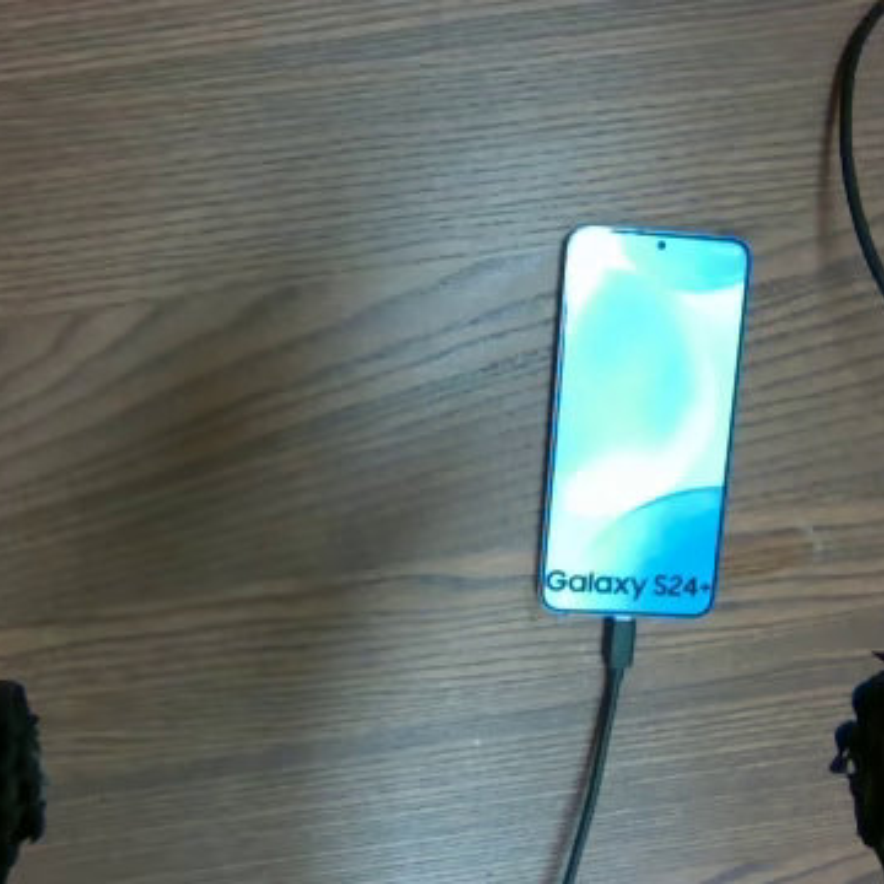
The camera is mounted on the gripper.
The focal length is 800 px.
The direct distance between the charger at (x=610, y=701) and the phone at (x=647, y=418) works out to 12 cm.
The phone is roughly 7 cm across.
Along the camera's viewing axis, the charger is 35 cm out.
